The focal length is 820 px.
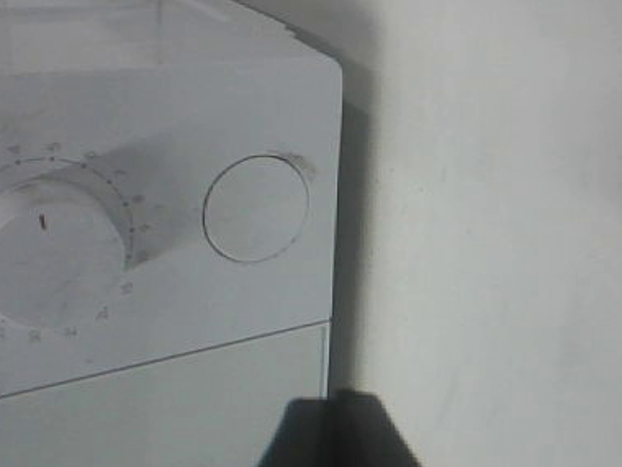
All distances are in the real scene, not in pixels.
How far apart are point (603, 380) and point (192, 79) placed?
13.3 centimetres

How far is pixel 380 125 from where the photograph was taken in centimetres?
26.8

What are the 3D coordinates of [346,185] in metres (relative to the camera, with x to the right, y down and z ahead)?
(0.013, -0.017, 0.293)

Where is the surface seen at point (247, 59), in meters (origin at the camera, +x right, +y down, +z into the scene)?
(-0.018, -0.050, 0.237)

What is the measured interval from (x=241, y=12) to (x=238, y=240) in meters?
0.103

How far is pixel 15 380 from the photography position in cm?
24.0

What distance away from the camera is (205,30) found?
0.897 feet

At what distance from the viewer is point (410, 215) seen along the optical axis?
0.258m

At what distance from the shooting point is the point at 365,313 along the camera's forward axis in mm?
294

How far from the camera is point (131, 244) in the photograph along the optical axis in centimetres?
23.7

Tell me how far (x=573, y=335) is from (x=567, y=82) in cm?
6.0

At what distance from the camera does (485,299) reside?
228mm

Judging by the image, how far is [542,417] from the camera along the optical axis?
21.2 cm

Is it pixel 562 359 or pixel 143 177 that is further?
pixel 143 177

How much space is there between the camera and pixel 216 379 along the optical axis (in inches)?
10.71

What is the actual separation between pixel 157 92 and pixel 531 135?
101 mm

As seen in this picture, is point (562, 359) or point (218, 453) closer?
point (562, 359)

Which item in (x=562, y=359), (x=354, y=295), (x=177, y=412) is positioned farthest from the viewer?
(x=354, y=295)

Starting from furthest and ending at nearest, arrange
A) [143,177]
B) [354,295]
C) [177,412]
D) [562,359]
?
1. [354,295]
2. [177,412]
3. [143,177]
4. [562,359]

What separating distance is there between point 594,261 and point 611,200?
0.61 inches

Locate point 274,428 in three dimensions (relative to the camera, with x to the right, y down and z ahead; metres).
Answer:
(-0.013, 0.070, 0.293)

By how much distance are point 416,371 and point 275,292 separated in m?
0.053

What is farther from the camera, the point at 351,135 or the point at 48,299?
the point at 351,135
